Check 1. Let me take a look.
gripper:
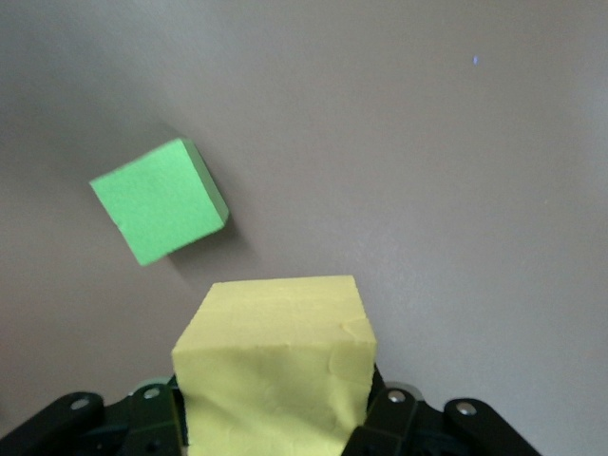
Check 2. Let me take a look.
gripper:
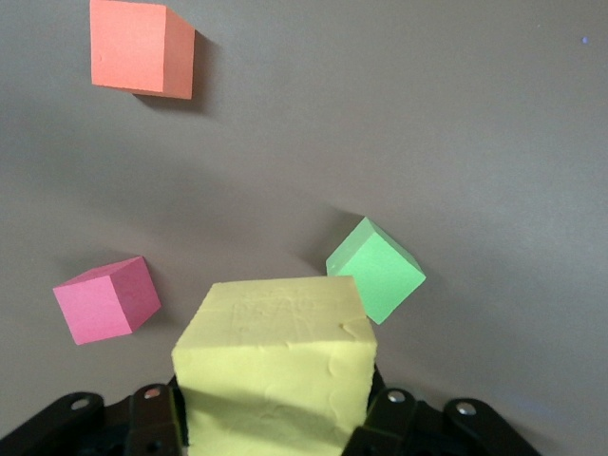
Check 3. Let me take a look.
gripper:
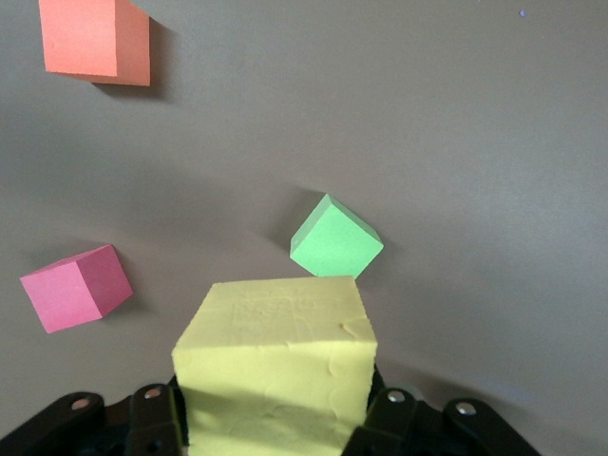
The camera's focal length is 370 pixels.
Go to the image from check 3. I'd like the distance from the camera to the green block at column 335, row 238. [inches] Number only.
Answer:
12.5
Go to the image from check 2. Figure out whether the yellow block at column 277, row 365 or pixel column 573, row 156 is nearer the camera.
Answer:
yellow block at column 277, row 365
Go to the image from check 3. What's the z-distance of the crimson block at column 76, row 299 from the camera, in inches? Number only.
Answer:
13.4
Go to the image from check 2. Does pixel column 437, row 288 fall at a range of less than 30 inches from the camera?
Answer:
Yes.
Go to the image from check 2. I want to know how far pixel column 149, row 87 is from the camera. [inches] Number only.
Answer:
11.3
